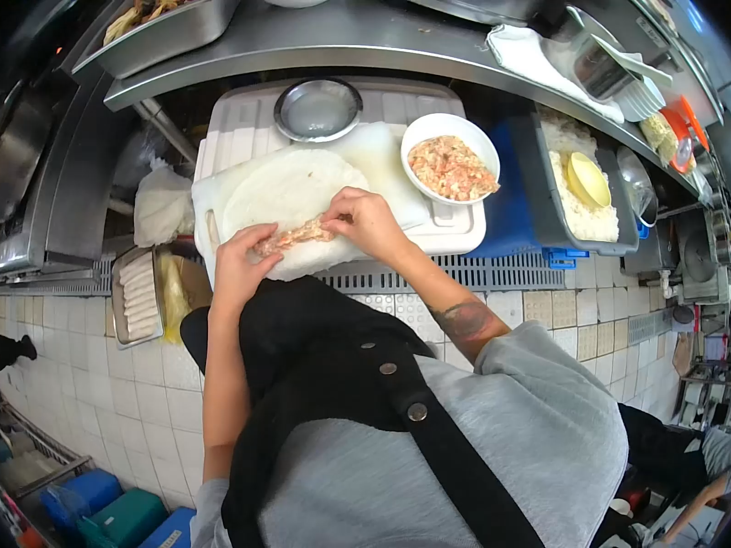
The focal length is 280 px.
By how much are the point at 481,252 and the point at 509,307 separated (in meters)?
0.294

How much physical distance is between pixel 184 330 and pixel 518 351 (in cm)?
65.4

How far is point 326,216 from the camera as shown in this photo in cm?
40.0

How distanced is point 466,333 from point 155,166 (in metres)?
0.948

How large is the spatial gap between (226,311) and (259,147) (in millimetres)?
307

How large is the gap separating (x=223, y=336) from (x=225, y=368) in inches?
1.70

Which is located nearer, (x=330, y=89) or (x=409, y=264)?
(x=409, y=264)

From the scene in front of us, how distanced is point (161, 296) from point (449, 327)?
2.613 ft

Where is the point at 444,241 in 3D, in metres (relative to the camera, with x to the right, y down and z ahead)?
(0.135, -0.056, 0.467)

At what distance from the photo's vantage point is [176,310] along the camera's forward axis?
694 millimetres

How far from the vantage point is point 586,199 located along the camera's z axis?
491mm

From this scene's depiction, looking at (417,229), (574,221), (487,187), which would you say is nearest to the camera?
(487,187)

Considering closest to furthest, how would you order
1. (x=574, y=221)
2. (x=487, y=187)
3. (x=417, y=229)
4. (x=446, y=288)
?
(x=446, y=288), (x=487, y=187), (x=417, y=229), (x=574, y=221)

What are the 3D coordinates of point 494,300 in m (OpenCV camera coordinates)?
(0.589, 0.119, 1.184)

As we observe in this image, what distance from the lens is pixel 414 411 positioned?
183 millimetres

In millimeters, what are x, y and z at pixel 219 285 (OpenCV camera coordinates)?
(-189, 14, 332)

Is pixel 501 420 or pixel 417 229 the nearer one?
pixel 501 420

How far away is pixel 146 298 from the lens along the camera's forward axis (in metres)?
0.681

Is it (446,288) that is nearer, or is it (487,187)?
(446,288)

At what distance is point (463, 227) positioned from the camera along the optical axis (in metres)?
0.471

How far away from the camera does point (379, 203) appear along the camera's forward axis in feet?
1.189

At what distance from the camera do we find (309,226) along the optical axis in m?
0.415

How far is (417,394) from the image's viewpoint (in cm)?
19.5
